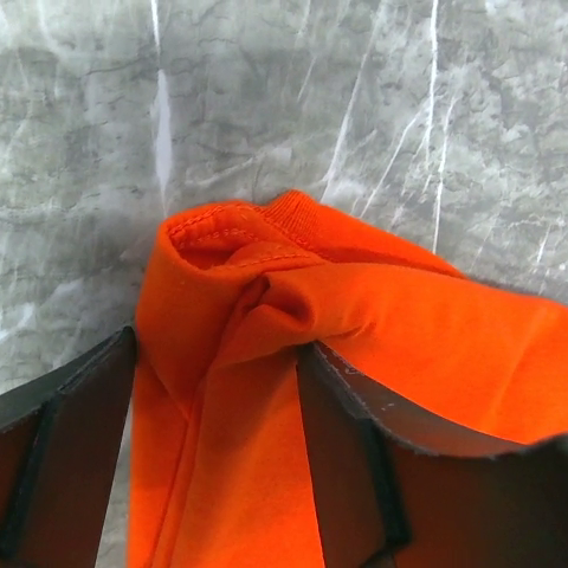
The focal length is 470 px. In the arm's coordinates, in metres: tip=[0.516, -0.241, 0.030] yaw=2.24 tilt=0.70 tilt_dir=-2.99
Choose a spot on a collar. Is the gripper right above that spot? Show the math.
Collar: pixel (295, 214)
Spot straight below the gripper: (214, 342)
Error right in the image ≈ 0.031 m
Error up in the image ≈ 0.039 m
Image right, in the arm's axes = (cos(yaw), sin(yaw)) = (cos(2.24), sin(2.24)) = (-0.620, 0.784)
Image up, in the arm's axes = (-sin(yaw), cos(yaw)) = (-0.784, -0.620)
Move = error right * image right + error up * image up = 0.031 * (-0.620, 0.784) + 0.039 * (-0.784, -0.620) = (-0.050, 0.000) m
Goal = tip + move = (0.516, -0.241) + (-0.050, 0.000) = (0.466, -0.241) m
Length of the move = sqrt((-0.050)^2 + 0.000^2) = 0.050 m
Lined up (within 0.02 m)? 0.050 >= 0.02, so no
